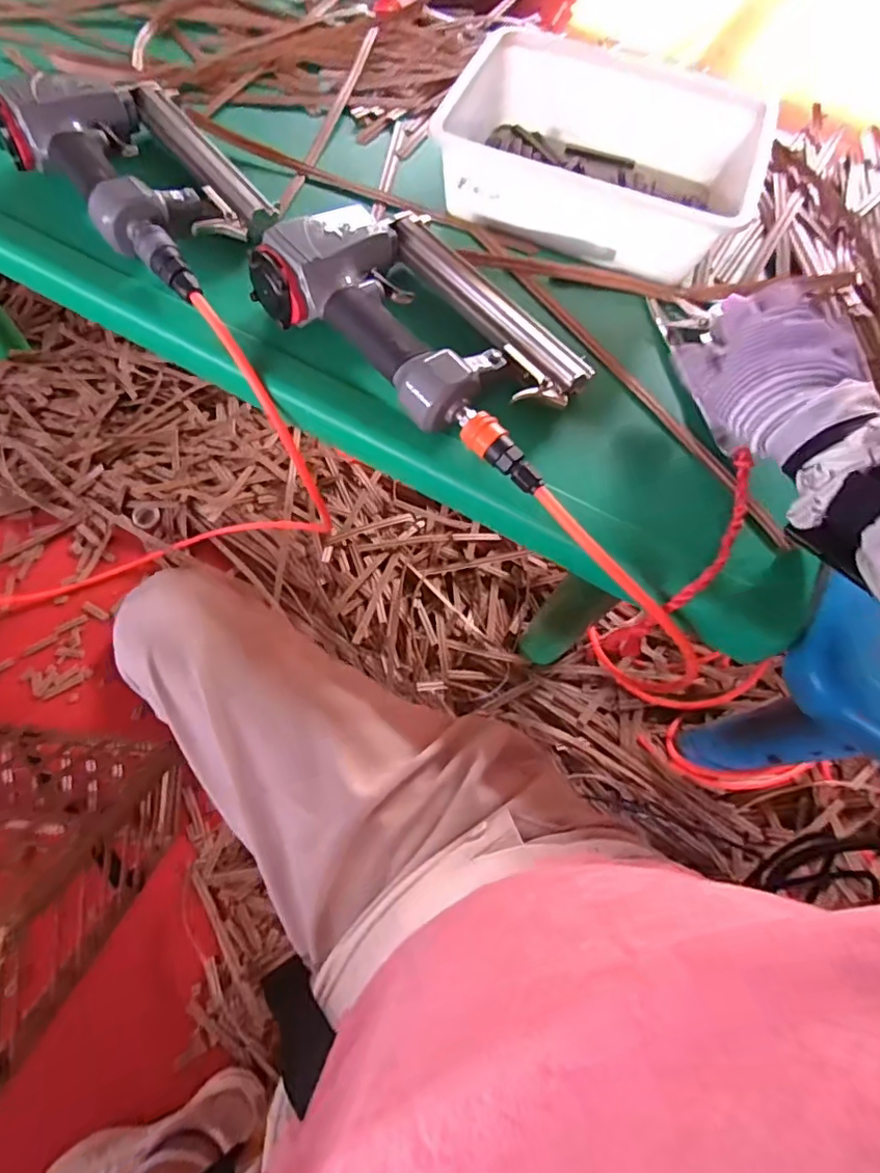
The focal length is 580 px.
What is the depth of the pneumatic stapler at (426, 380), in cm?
44.1
